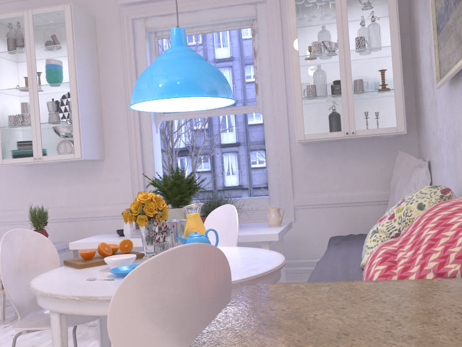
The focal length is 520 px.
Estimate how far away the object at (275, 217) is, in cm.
386.9
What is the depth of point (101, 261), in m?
2.669
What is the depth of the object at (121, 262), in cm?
244.6
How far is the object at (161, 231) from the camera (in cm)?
243.0
